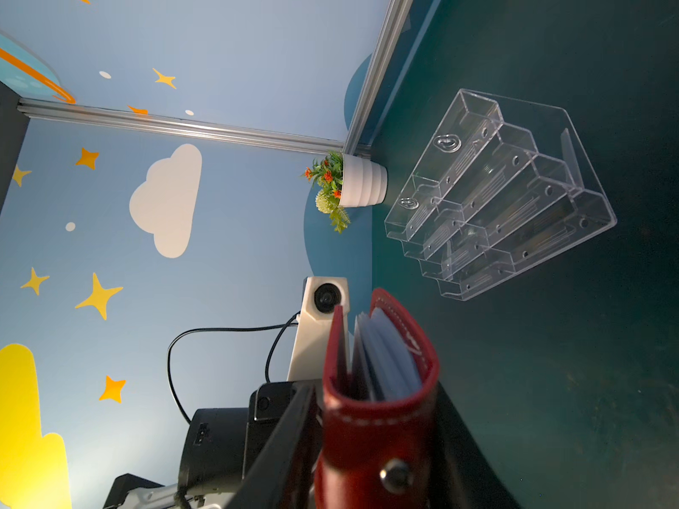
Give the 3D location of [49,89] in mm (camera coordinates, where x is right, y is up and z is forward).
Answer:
(-747, 398, 765)

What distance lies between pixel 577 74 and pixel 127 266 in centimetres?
94.4

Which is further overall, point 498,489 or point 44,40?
point 44,40

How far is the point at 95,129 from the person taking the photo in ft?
2.728

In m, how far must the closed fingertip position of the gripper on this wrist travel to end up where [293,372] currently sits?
0.124

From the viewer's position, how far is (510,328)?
0.890ft

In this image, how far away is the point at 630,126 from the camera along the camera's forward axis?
0.570 feet

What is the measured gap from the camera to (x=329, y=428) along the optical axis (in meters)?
0.071

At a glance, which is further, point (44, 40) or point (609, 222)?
point (44, 40)

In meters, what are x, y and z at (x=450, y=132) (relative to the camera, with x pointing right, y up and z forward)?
(0.100, 0.101, 0.246)

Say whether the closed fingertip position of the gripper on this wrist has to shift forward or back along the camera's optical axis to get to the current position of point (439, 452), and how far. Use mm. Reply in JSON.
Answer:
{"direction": "back", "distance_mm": 21}

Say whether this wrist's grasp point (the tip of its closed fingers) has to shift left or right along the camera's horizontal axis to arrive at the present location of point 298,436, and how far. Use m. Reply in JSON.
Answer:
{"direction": "left", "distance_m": 0.017}

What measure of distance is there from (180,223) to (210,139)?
0.843ft

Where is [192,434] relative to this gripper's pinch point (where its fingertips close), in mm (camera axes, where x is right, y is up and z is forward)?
(-116, -80, 130)

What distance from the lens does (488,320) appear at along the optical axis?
30.3 cm

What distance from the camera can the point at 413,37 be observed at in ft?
1.781

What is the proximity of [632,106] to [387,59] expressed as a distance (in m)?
0.465

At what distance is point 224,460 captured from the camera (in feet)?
0.700

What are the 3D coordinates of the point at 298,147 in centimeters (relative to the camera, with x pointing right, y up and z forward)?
(-12.6, 32.1, 91.0)

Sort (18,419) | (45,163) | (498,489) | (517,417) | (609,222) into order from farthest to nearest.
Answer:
(45,163)
(18,419)
(517,417)
(609,222)
(498,489)

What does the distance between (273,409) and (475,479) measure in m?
0.160

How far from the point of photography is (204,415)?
0.238m

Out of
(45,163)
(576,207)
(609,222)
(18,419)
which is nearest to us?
(609,222)

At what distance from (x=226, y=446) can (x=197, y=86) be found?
0.781 metres

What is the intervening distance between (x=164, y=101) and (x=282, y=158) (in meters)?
0.334

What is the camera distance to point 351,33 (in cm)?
55.6

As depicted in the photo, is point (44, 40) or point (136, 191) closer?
point (44, 40)
